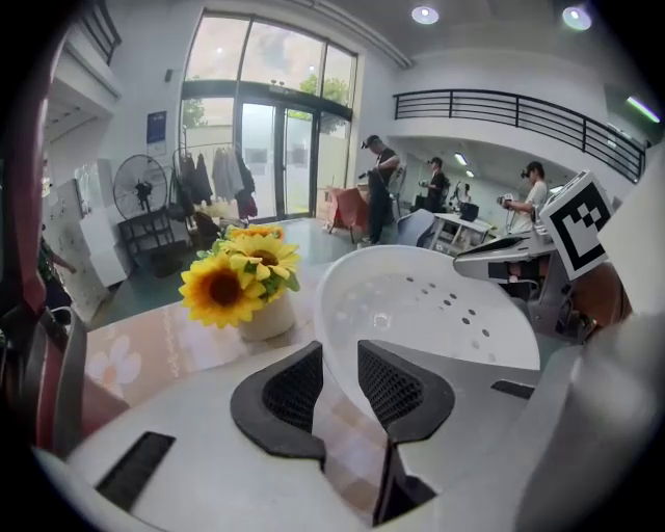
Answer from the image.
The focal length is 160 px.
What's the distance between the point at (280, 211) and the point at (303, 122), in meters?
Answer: 1.90 metres
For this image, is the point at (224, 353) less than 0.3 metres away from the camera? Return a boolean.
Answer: True
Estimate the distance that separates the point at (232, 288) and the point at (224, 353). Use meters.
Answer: 0.12 metres
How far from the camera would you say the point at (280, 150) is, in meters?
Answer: 2.48 metres
